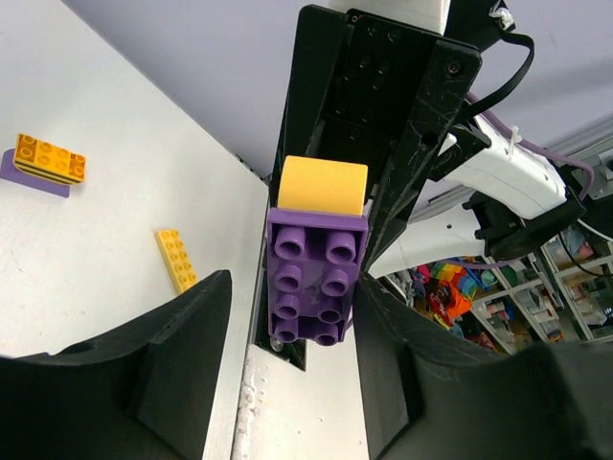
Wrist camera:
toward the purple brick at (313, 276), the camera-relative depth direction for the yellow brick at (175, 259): closer
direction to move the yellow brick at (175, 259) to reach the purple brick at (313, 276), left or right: right
